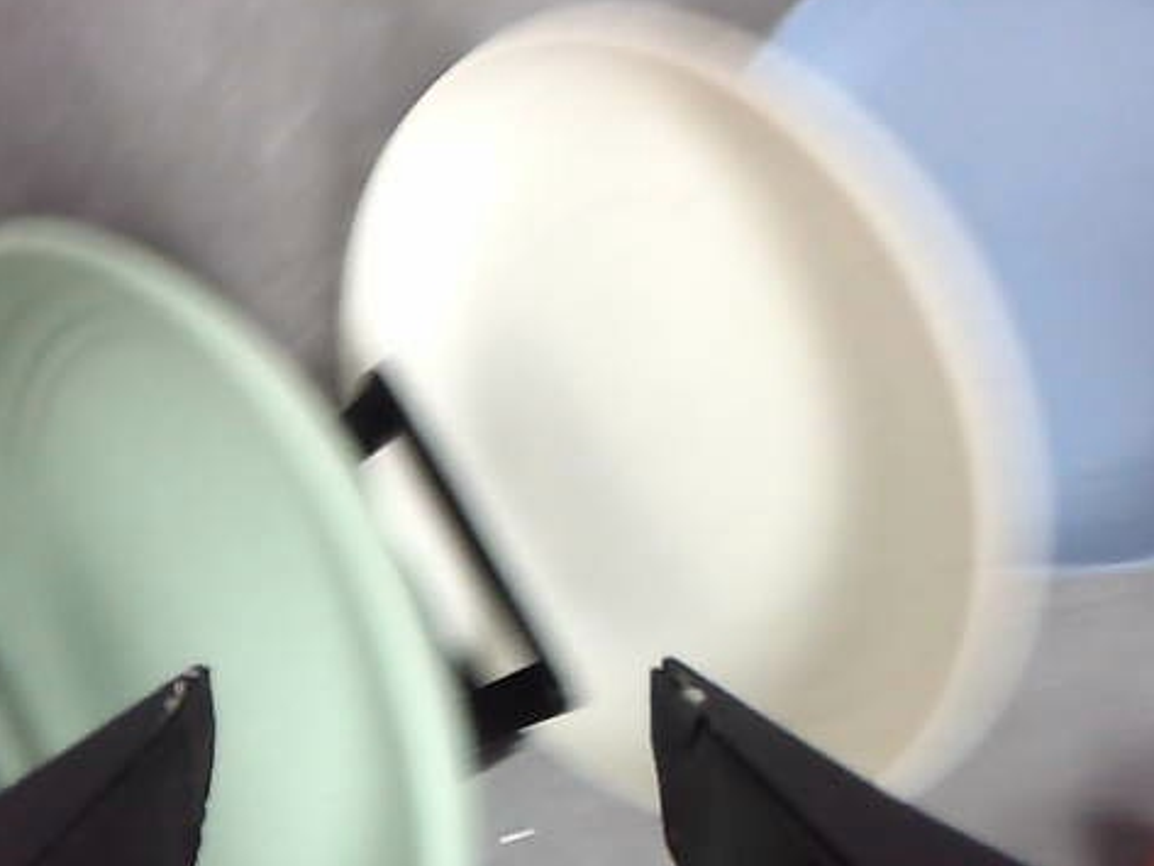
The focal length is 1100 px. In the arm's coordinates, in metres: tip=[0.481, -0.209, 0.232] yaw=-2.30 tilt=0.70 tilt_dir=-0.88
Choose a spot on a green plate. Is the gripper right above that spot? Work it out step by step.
Green plate: at (162, 625)
Going straight down, the gripper lands at: (396, 746)
Error right in the image ≈ -0.050 m
Error up in the image ≈ 0.037 m
Image right, in the arm's axes = (cos(yaw), sin(yaw)) = (cos(-2.30), sin(-2.30)) = (-0.666, -0.746)
Image up, in the arm's axes = (-sin(yaw), cos(yaw)) = (0.746, -0.666)
Move = error right × image right + error up × image up = -0.050 × (-0.666, -0.746) + 0.037 × (0.746, -0.666) = (0.061, 0.013) m
Target = tip + move = (0.481, -0.209) + (0.061, 0.013) = (0.542, -0.196) m
Length of the move = √(0.061² + 0.013²) = 0.062 m
Lined up (within 0.02 m)? 0.062 ≥ 0.02, so no
